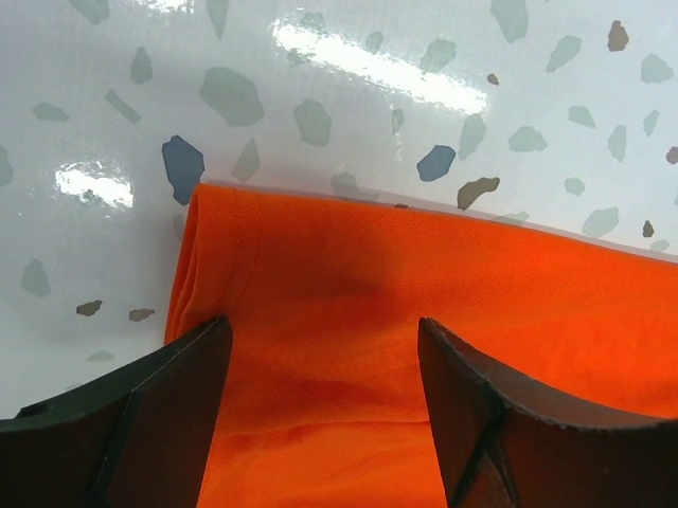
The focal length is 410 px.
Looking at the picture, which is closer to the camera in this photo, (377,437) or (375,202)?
(375,202)

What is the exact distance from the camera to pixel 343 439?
0.183m

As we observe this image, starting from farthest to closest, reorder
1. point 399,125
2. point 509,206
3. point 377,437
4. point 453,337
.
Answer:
point 377,437, point 509,206, point 399,125, point 453,337

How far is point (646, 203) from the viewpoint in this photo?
0.188 m

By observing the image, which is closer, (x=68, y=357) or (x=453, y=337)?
(x=453, y=337)

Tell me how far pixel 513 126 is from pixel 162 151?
12.5cm

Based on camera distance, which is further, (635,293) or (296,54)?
(635,293)

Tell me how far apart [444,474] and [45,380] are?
5.60 inches

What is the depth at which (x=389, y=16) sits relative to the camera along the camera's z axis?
0.129 meters

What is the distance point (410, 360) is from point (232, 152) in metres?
0.108

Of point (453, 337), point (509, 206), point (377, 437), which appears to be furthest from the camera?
point (377, 437)

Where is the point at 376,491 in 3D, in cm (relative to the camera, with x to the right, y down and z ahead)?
(1.6, 12.0, 21.0)

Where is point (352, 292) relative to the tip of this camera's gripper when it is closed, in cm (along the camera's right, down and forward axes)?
(1.1, -1.1, 0.7)

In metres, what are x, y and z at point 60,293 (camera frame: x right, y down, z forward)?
(-0.096, 0.012, 0.138)

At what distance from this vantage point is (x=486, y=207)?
0.167m

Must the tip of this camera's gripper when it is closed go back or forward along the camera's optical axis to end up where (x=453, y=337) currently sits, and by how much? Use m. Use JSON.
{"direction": "back", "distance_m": 0.028}

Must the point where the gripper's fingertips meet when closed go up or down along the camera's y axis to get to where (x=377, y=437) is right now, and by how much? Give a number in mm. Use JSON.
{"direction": "down", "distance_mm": 59}

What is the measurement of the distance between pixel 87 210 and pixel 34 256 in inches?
0.92

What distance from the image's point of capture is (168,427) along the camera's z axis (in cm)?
9.4

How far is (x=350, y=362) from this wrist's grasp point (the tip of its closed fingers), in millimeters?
26

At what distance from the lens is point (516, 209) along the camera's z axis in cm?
17.1

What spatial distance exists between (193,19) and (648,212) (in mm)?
205

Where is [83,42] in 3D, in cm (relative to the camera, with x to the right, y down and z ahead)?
(-7.2, -5.9, 11.2)

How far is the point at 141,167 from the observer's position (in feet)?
0.421

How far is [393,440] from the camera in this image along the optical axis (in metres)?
0.195

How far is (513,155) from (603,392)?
15.0 cm

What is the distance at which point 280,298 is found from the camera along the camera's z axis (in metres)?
0.147
